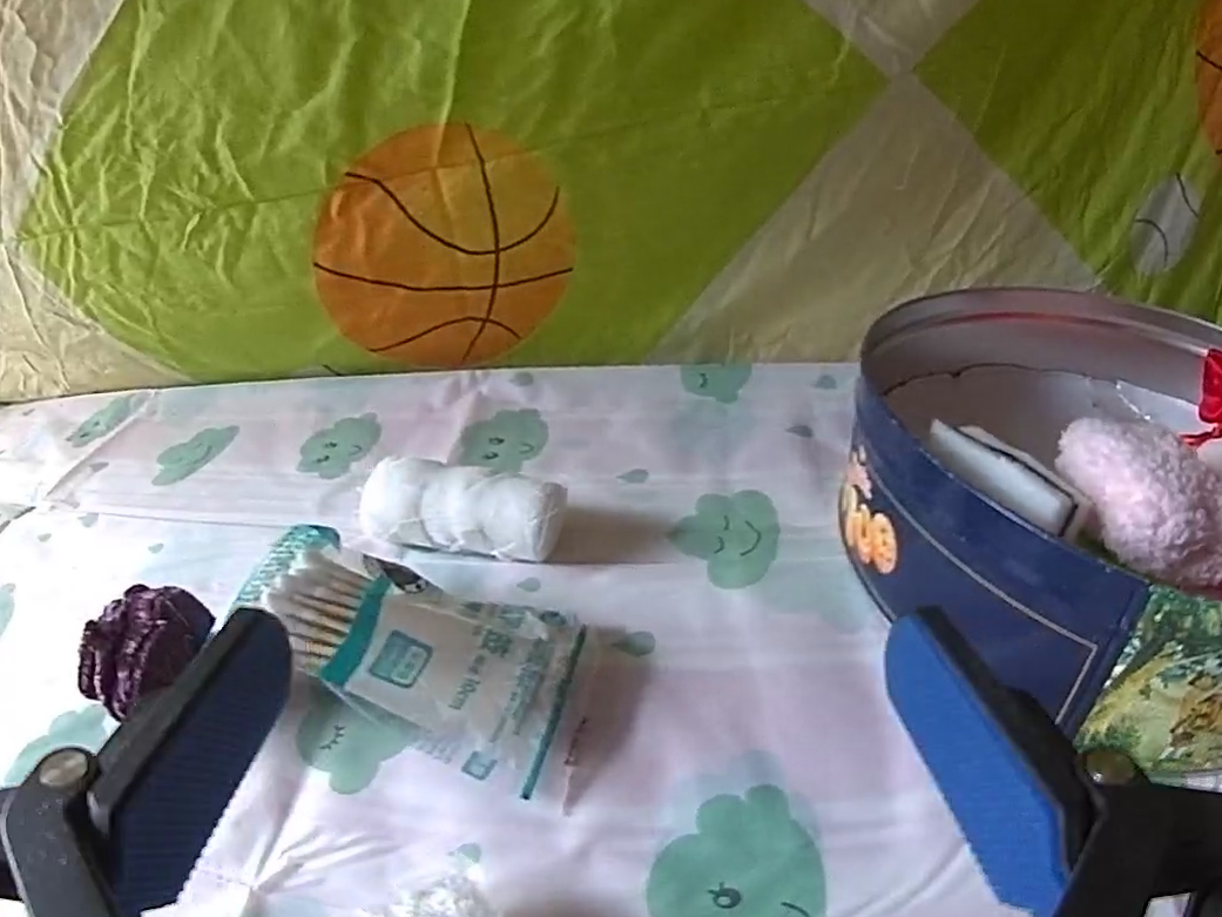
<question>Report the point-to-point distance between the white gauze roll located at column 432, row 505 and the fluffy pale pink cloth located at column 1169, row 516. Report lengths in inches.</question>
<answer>10.3</answer>
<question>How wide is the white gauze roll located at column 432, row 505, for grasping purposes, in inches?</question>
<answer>1.3</answer>
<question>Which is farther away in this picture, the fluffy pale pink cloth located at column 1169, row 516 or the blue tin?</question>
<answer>blue tin</answer>
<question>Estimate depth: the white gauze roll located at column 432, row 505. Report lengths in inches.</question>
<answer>10.9</answer>
